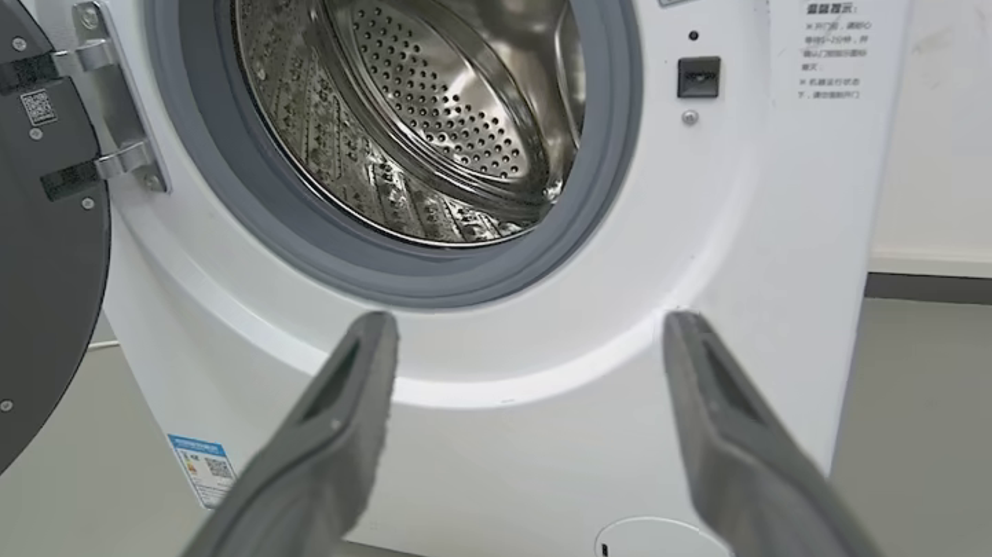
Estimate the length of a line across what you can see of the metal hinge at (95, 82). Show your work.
Real span ≈ 11.5 cm
Endpoints: (71, 12), (128, 173)
Apparent span = √((128 - 71)² + (173 - 12)²) = 171 px
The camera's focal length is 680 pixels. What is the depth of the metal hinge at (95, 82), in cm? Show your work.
Distance = focal length · real span / apparent span = 680 · 11.5 / 171 = 45.7 cm
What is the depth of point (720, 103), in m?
0.38
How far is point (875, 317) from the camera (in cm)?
96.4
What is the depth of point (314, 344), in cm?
56.6
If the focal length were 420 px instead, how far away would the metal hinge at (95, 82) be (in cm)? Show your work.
Distance = focal length · real span / apparent span = 420 · 11.5 / 171 = 28.2 cm
